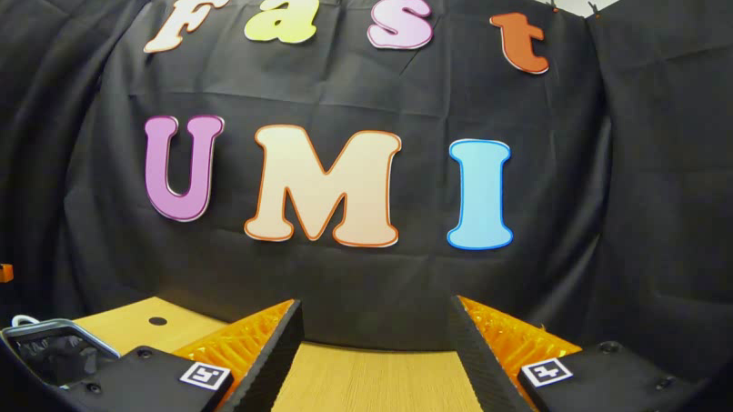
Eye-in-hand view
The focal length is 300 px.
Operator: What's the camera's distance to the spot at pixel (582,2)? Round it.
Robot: about 34 inches
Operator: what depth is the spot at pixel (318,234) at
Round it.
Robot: about 27 inches
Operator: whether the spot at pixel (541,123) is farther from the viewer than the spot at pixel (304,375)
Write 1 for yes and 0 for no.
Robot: 1
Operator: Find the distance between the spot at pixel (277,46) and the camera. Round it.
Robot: about 28 inches
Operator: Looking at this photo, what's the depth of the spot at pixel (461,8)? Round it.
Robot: about 28 inches
